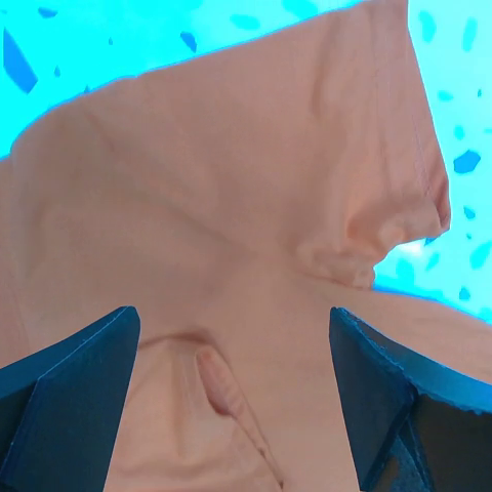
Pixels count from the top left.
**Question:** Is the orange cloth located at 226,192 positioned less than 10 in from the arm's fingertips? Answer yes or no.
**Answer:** Yes

